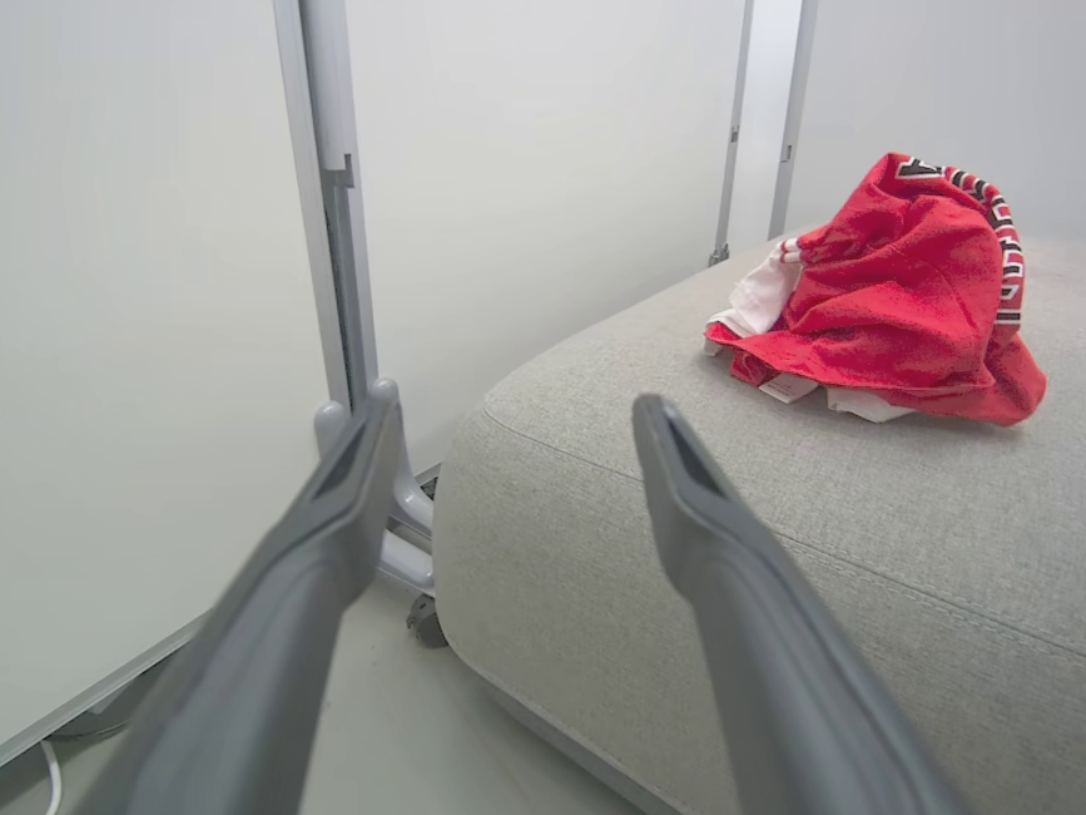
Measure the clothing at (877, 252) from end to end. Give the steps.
True size ≈ 16.2 cm
Opposite edges: (874, 419), (879, 161)
Size in pixels = sqrt((879 - 874)^2 + (419 - 161)^2) = 258 px
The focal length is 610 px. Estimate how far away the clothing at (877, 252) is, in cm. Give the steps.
Distance from the camera = focal length * true size / size in pixels = 610 * 16.2 / 258 = 38.3 cm
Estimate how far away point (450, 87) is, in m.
0.714
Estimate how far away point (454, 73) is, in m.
0.715
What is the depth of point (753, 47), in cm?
138.8
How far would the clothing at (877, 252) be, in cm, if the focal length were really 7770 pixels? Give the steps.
Distance from the camera = focal length * true size / size in pixels = 7770 * 16.2 / 258 = 487.9 cm
